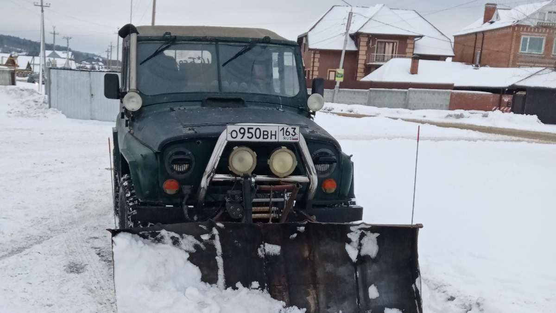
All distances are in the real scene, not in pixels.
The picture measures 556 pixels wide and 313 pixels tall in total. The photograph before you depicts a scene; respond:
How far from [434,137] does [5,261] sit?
16444mm

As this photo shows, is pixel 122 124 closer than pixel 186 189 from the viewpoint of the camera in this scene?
No

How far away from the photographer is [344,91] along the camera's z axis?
38.8 metres

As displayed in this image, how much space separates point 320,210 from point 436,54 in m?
47.3

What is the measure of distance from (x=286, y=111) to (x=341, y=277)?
6.13ft

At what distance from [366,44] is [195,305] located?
149 ft

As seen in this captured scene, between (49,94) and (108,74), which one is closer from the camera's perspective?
(108,74)

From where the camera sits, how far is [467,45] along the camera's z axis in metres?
50.2

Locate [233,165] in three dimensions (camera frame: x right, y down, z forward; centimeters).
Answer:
(-33, 7, 377)

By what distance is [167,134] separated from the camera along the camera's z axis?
3.96 m

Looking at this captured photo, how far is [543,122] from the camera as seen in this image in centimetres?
3375

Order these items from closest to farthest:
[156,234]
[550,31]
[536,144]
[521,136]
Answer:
[156,234] → [536,144] → [521,136] → [550,31]

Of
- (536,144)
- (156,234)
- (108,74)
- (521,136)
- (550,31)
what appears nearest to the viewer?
(156,234)

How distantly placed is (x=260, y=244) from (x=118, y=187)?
2.69 meters

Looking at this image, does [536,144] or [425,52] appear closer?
[536,144]

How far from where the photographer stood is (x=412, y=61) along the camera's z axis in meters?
40.9

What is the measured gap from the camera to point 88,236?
5.83m

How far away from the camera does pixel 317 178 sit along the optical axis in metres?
3.99

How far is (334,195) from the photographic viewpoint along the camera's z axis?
4.36m

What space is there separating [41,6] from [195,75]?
45939 millimetres

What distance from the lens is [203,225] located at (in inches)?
137

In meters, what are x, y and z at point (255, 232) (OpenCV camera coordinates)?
(-0.16, 0.52, 3.54)

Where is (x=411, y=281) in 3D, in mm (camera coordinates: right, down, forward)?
(949, 891, 3686)
